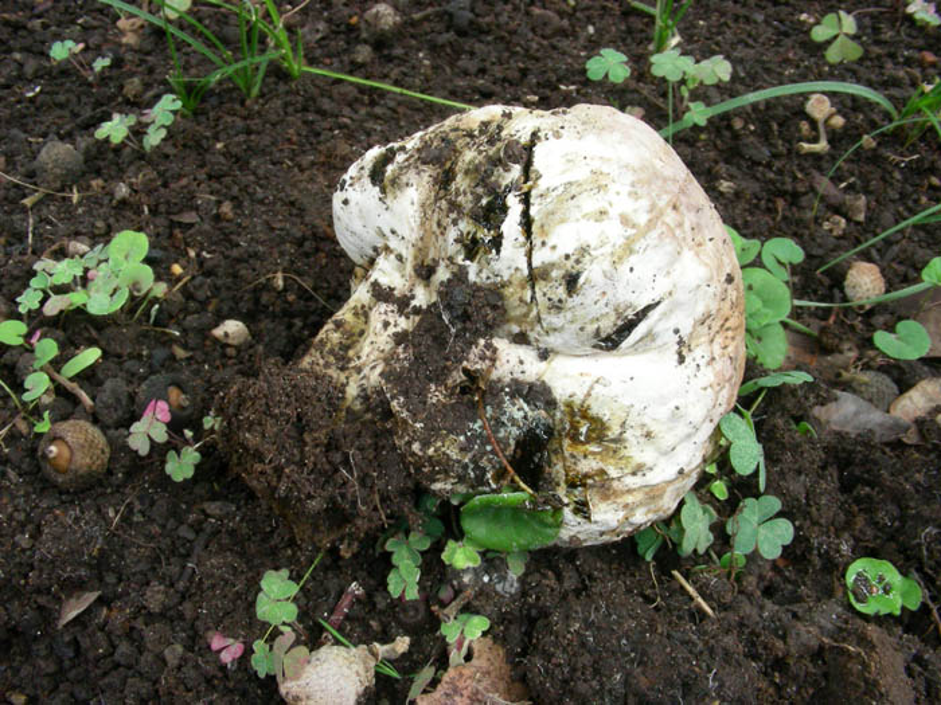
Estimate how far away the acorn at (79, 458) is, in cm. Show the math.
Endpoints: (38, 454), (110, 454)
Real size: about 2.3 cm
Size in pixels = 110 - 38 = 72 px
Focal length: about 1030 px
Distance = focal length * real size / size in pixels = 1030 * 2.3 / 72 = 32.9 cm
